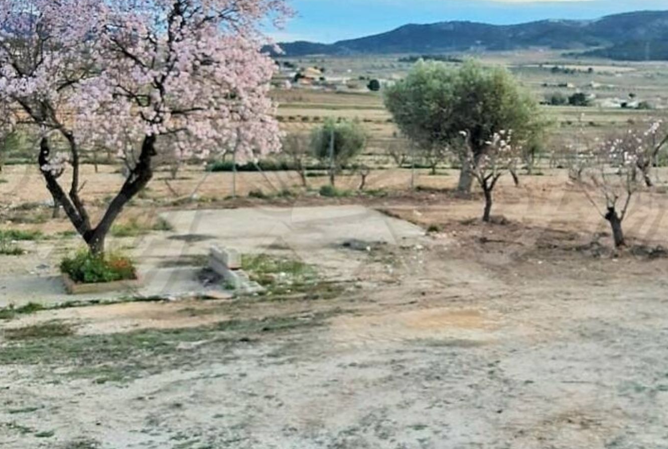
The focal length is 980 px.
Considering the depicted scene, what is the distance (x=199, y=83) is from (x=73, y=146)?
1909 mm

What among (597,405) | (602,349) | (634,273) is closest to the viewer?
(597,405)

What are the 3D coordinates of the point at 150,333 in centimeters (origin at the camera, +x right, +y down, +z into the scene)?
(-199, 118, 1073)

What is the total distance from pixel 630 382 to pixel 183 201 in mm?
16138

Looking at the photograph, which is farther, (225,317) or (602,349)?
(225,317)

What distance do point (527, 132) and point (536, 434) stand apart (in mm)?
18681

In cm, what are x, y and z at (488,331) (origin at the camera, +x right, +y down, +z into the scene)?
(167, 114, 1056)

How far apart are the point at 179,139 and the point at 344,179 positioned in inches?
637

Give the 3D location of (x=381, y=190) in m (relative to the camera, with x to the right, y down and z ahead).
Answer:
(1.22, -0.88, 25.23)

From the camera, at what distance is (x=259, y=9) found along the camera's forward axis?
13.4 m

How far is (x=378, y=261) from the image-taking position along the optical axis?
15.5 meters

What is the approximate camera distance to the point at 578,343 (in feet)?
32.2

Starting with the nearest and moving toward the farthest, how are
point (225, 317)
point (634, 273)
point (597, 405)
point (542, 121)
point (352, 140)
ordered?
point (597, 405), point (225, 317), point (634, 273), point (542, 121), point (352, 140)

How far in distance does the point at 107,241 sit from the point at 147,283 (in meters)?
3.58

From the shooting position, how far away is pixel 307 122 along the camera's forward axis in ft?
179

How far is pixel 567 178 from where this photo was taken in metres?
30.6

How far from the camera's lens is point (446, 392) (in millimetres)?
8121

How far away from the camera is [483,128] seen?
80.6 feet

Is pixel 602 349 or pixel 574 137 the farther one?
pixel 574 137

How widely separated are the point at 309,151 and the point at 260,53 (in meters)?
20.3

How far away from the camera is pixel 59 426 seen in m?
7.57

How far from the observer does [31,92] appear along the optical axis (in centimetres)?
1280

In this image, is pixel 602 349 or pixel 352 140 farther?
pixel 352 140
